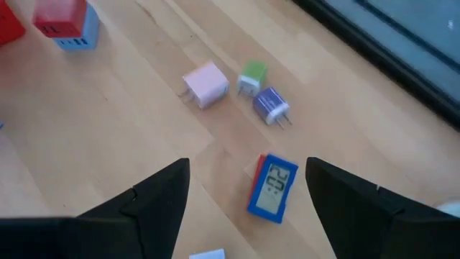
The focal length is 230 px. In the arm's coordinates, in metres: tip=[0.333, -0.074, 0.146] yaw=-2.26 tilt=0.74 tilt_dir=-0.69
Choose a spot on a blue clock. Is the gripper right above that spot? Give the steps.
Blue clock: pixel (274, 179)
Going straight down, the gripper lands at: (238, 199)
Error right in the picture ≈ 0.035 m
Error up in the picture ≈ 0.017 m
Picture right, in the arm's axes = (cos(yaw), sin(yaw)) = (cos(-2.26), sin(-2.26)) = (-0.636, -0.772)
Picture up, in the arm's axes = (-sin(yaw), cos(yaw)) = (0.772, -0.636)
Move = error right * picture right + error up * picture up = 0.035 * (-0.636, -0.772) + 0.017 * (0.772, -0.636) = (-0.009, -0.038) m
New position = tip + move = (0.333, -0.074) + (-0.009, -0.038) = (0.324, -0.112) m
Length of the move = sqrt((-0.009)^2 + (-0.038)^2) = 0.039 m
Lined up (within 0.02 m)? 0.039 >= 0.02, so no
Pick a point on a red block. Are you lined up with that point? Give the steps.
Red block: pixel (60, 14)
Going straight down, the gripper lands at: (238, 199)
Error right in the picture ≈ -0.214 m
Error up in the picture ≈ 0.207 m
Picture right, in the arm's axes = (cos(yaw), sin(yaw)) = (cos(-2.26), sin(-2.26)) = (-0.636, -0.772)
Picture up, in the arm's axes = (-sin(yaw), cos(yaw)) = (0.772, -0.636)
Move = error right * picture right + error up * picture up = -0.214 * (-0.636, -0.772) + 0.207 * (0.772, -0.636) = (0.296, 0.034) m
New position = tip + move = (0.333, -0.074) + (0.296, 0.034) = (0.629, -0.040) m
Length of the move = sqrt(0.296^2 + 0.034^2) = 0.298 m
Lined up (within 0.02 m)? 0.298 >= 0.02, so no
